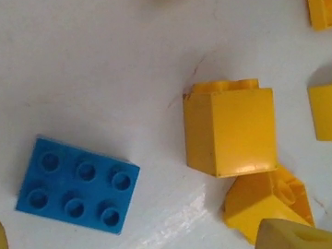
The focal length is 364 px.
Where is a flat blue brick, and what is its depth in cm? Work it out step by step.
Pixel: (77, 185)
Endpoints: (25, 172), (129, 202)
Apparent size = √((129 − 25)² + (202 − 172)²) = 108 px
Physical size ≈ 4.7 cm
Depth = focal length × physical size / apparent size = 364 × 4.7 / 108 = 15.8 cm
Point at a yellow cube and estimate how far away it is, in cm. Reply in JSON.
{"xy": [228, 129], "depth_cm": 16.0}
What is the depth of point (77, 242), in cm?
17.5
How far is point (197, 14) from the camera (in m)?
0.19
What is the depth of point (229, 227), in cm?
18.4
